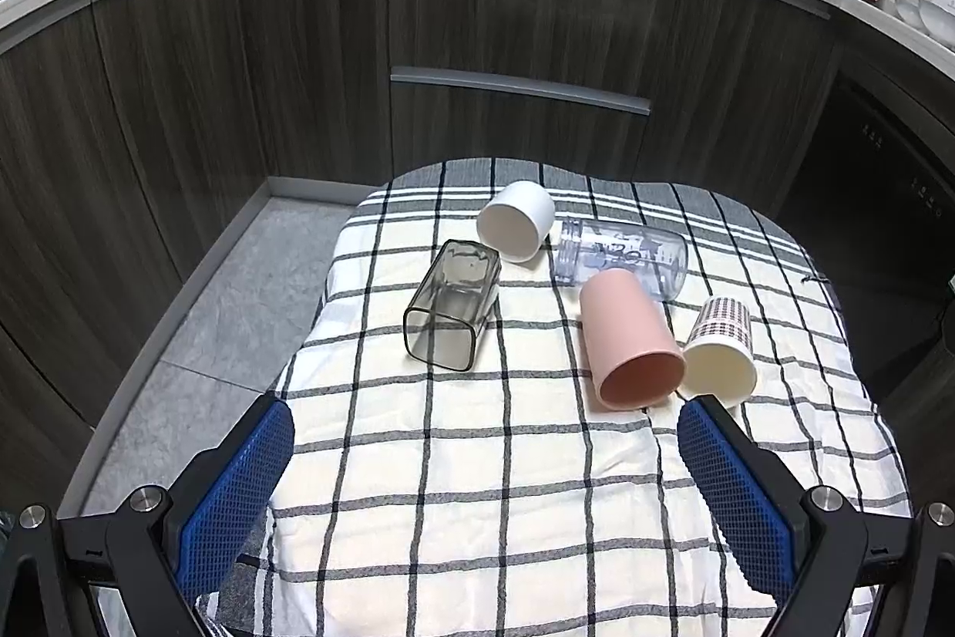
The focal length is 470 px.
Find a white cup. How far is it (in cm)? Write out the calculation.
Position in the image: (514, 224)
Edges: (492, 199), (543, 240)
Apparent span = √((543 − 492)² + (240 − 199)²) = 65 px
True span ≈ 6.2 cm
Distance from the camera = focal length × true span / apparent span = 470 × 6.2 / 65 = 44.8 cm
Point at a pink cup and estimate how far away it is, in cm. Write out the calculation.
Position in the image: (647, 370)
Edges: (586, 348), (667, 327)
Apparent span = √((667 − 586)² + (348 − 327)²) = 84 px
True span ≈ 6.5 cm
Distance from the camera = focal length × true span / apparent span = 470 × 6.5 / 84 = 36.4 cm
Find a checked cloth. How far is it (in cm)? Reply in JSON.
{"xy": [484, 554], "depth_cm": 27.0}
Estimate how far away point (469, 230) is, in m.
0.52
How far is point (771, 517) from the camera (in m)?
0.06
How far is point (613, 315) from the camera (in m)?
0.36
